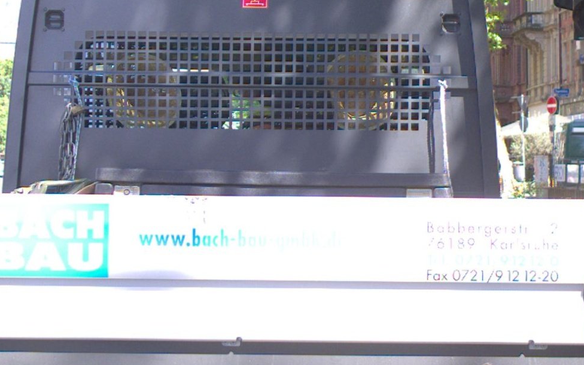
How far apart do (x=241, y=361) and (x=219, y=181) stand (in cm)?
240

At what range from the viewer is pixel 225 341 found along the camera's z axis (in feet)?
18.8

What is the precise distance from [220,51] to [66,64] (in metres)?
0.62

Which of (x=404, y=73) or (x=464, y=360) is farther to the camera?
(x=404, y=73)

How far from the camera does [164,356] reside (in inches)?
227

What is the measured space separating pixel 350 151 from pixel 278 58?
47 centimetres

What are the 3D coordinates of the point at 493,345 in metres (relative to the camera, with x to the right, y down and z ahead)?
(0.56, 0.45, 5.74)

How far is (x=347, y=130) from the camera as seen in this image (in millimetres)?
8169

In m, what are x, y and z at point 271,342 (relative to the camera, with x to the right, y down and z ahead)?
(-0.06, 0.45, 5.73)

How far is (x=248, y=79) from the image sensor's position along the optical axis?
8.14m

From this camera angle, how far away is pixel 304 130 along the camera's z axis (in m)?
8.17

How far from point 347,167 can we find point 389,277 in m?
2.47

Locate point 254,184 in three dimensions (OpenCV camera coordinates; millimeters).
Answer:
(-142, 9, 7798)

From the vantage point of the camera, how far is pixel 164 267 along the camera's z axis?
5722mm

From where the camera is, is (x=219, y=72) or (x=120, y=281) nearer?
(x=120, y=281)

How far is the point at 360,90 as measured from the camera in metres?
8.12

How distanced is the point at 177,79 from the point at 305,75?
511 millimetres

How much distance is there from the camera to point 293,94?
8.13 metres

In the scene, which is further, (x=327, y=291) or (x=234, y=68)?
(x=234, y=68)

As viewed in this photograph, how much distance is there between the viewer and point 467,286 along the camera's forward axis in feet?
18.7

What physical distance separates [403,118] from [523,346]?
2523mm
